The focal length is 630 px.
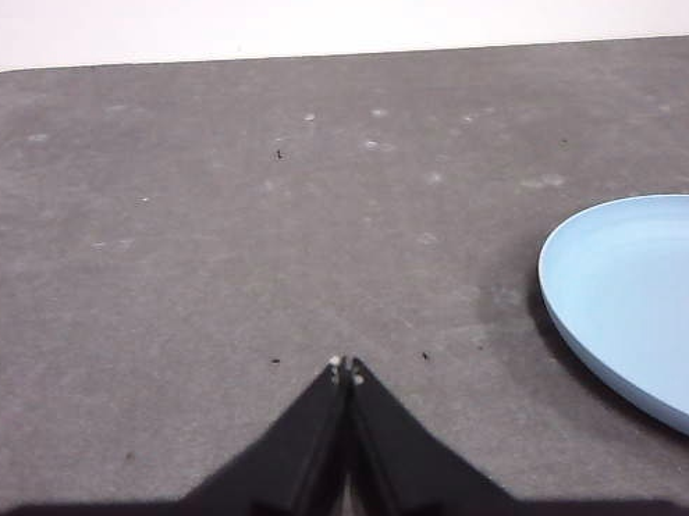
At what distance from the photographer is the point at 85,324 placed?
1.087ft

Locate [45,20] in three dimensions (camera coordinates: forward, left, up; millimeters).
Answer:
(696, 328, 261)

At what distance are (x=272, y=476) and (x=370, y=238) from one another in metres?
0.316

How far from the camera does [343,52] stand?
74.7 centimetres

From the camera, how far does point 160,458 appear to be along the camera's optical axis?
0.259 metres

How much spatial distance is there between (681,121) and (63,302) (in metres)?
0.506

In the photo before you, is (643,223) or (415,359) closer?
(415,359)

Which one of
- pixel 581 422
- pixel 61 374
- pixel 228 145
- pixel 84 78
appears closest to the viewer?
pixel 581 422

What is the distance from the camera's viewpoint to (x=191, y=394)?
0.288 meters

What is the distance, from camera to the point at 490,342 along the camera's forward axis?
1.026ft

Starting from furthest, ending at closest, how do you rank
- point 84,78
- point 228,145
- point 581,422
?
point 84,78, point 228,145, point 581,422

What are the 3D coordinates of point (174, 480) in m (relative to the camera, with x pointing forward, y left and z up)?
(0.249, 0.066, -0.087)

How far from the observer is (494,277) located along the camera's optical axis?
359 millimetres

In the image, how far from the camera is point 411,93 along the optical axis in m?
0.625

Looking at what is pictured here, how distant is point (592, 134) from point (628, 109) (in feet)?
0.248

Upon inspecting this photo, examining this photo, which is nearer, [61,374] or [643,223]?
[61,374]

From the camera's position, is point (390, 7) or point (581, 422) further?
point (390, 7)

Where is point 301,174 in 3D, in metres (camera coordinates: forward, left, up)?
(0.478, 0.033, 0.063)

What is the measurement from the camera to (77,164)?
19.73 inches

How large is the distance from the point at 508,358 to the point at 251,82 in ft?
1.518

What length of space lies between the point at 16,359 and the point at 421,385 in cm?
19.6

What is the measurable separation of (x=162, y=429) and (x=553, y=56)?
616 millimetres

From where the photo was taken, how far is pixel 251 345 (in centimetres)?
31.4
